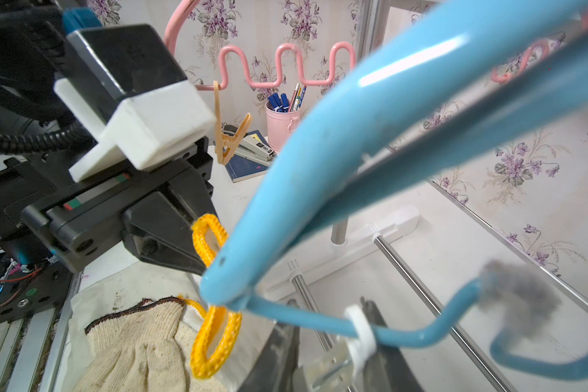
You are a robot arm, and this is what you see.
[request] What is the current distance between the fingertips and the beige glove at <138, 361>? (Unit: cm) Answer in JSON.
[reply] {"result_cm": 29.5}
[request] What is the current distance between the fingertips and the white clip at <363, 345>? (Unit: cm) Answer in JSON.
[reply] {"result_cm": 2.6}
